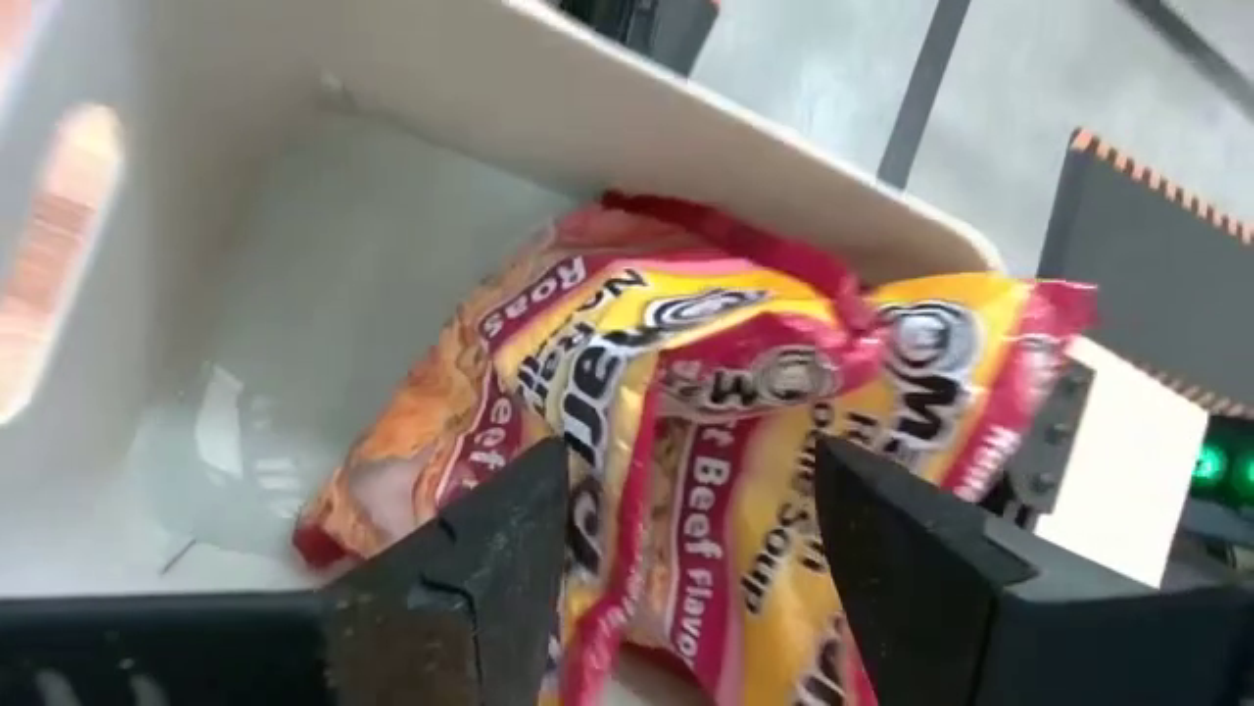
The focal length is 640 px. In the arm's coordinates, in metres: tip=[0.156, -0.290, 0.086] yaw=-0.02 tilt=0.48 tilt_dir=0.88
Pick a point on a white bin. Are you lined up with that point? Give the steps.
White bin: pixel (306, 222)
Where the gripper would land: (654, 443)
Gap right in the image ≈ -0.077 m
Gap up in the image ≈ 0.053 m
Image right, in the arm's axes = (cos(yaw), sin(yaw)) = (cos(-0.02), sin(-0.02)) = (1.000, -0.020)
Image up, in the arm's axes = (-sin(yaw), cos(yaw)) = (0.020, 1.000)
Move = gap right * image right + gap up * image up = -0.077 * (1.000, -0.020) + 0.053 * (0.020, 1.000) = (-0.076, 0.055) m
Target = tip + move = (0.156, -0.290) + (-0.076, 0.055) = (0.080, -0.235) m
Distance to move = sqrt((-0.076)^2 + 0.055^2) = 0.094 m
Lined up (within 0.02 m)? 0.094 >= 0.02, so no
